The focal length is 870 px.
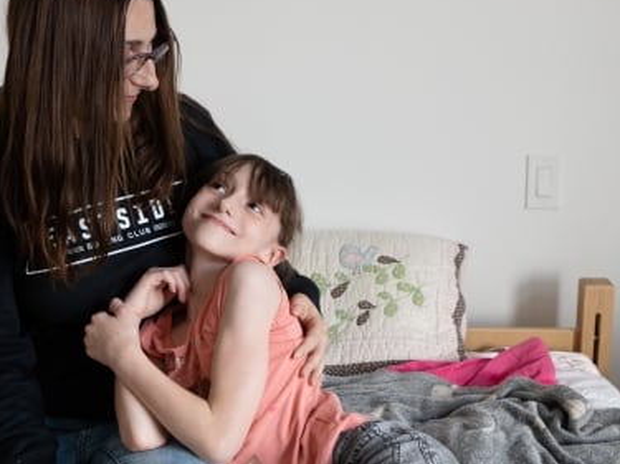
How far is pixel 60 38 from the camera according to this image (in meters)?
1.09

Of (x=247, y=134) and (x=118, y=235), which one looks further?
(x=247, y=134)

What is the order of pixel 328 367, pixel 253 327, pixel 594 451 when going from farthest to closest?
1. pixel 328 367
2. pixel 594 451
3. pixel 253 327

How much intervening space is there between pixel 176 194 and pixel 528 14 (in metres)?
0.91

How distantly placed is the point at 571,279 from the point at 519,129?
0.36 metres

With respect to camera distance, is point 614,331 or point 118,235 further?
point 614,331

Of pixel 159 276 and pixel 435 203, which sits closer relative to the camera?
pixel 159 276

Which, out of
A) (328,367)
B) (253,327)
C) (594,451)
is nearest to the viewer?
(253,327)

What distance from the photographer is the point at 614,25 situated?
5.85 feet

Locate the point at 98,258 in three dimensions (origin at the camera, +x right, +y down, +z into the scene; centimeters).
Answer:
(-29, 4, 122)

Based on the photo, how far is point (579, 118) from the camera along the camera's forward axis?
183 centimetres

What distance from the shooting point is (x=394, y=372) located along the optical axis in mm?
1580

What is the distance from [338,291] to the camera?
174cm

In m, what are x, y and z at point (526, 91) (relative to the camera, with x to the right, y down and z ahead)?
(0.46, -0.30, 1.83)

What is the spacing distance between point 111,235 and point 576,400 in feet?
2.51

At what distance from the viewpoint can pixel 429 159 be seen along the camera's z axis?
1874 mm

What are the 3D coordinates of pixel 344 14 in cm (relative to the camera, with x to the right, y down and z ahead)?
(7, -46, 184)

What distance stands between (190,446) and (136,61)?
1.62 feet

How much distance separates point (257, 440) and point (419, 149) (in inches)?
36.4

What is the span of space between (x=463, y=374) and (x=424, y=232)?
418 millimetres

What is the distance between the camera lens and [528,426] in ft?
4.36

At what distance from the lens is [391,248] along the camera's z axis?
1790 millimetres

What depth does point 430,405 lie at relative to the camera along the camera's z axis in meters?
1.42
